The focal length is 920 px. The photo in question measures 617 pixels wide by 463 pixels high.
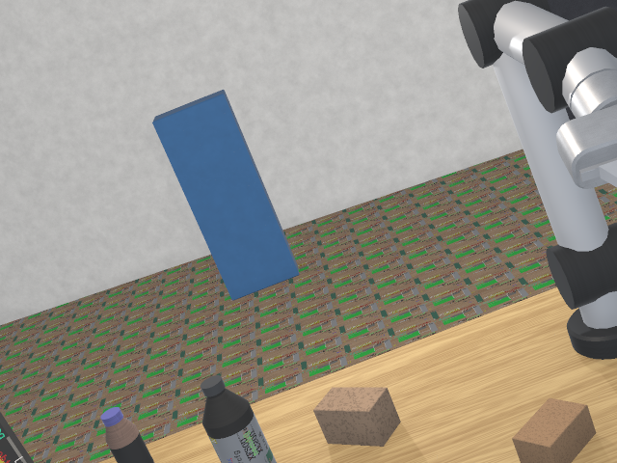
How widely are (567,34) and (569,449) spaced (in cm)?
46.2

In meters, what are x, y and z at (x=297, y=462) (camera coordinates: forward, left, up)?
(1.257, 0.015, -0.315)

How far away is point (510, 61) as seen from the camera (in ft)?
3.786

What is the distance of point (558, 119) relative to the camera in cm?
116.1

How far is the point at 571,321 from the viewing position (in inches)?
49.44

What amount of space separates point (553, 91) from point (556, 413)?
1.223 feet

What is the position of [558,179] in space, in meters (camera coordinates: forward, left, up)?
(1.168, -0.317, 0.065)

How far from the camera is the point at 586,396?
1.148 m

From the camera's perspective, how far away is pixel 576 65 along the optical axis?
96.1 cm

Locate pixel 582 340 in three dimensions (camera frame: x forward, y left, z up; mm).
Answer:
(1211, -361, -143)

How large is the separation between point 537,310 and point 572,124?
54.2cm

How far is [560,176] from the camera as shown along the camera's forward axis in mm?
1166

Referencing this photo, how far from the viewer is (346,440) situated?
1.246 meters

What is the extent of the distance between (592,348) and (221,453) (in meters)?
0.505

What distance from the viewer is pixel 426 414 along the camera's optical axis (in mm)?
1246

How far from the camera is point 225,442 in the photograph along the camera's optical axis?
1192mm
